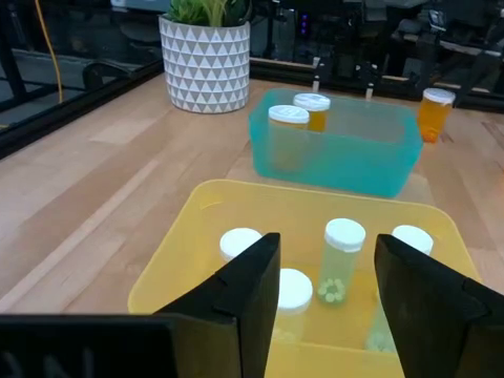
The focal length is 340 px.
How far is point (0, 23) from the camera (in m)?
2.55
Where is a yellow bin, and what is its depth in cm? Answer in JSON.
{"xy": [228, 205], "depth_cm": 26.3}
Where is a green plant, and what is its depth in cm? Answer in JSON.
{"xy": [191, 16], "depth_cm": 46.7}
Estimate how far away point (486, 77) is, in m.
0.46
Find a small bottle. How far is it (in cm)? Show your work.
Position in the image: (344, 231)
Edges: (322, 259), (354, 263)
Size in the image = √((354 − 322)² + (263 − 259)²) = 32 px
Physical size ≈ 2.2 cm
Depth = focal length × physical size ÷ size in the image = 340 × 2.2 ÷ 32 = 23.4 cm
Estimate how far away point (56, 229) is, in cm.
29.2
